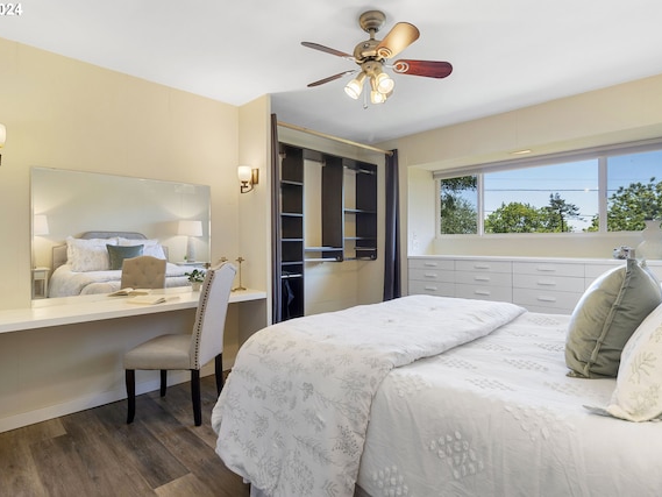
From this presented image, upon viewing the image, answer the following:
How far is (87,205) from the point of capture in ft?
9.02

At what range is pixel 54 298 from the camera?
2.61 meters

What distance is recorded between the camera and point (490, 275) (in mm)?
3753

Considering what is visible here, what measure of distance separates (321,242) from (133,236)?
87.6 inches

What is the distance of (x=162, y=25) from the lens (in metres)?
2.26

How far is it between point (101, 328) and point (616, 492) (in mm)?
3052

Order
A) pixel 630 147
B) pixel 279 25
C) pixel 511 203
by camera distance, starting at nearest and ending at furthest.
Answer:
pixel 279 25 → pixel 630 147 → pixel 511 203

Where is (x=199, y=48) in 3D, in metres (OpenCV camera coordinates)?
(-0.87, -1.33, 2.52)

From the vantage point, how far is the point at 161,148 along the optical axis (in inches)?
122

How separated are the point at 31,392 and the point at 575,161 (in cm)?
503

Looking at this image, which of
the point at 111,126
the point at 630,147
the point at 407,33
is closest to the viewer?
the point at 407,33

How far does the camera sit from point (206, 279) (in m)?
2.40

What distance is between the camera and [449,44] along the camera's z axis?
2.44m

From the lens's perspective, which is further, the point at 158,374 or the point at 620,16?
the point at 158,374

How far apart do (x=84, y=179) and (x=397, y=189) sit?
3193mm

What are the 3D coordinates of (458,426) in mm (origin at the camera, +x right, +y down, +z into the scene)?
(363, 503, 1053)

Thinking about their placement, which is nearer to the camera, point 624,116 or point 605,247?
point 624,116

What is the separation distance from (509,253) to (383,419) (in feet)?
12.0

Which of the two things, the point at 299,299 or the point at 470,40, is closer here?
the point at 470,40

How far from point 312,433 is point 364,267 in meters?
3.78

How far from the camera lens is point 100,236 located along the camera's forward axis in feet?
9.18

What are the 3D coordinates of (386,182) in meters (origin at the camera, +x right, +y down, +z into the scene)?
(0.70, -0.83, 4.67)

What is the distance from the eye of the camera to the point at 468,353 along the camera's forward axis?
1497 millimetres
